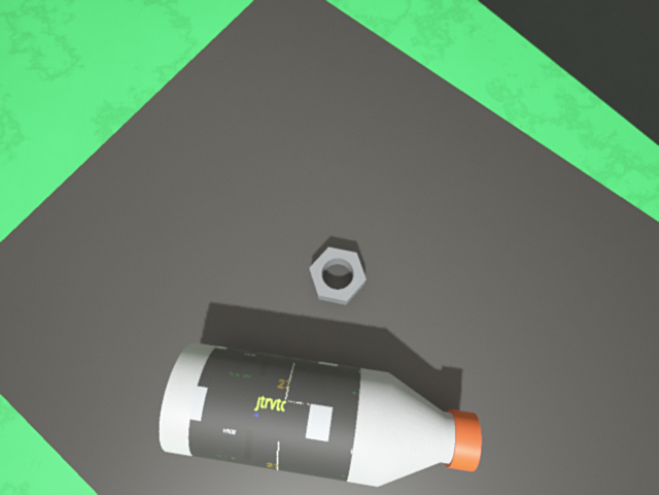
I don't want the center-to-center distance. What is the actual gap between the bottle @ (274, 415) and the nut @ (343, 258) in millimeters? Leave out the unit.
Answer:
40
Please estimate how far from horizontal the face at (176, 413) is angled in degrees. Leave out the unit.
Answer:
11
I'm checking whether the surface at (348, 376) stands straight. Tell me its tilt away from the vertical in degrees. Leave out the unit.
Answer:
35
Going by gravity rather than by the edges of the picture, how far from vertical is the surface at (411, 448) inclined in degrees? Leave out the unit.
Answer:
60
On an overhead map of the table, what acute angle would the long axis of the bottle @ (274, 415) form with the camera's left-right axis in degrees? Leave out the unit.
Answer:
8
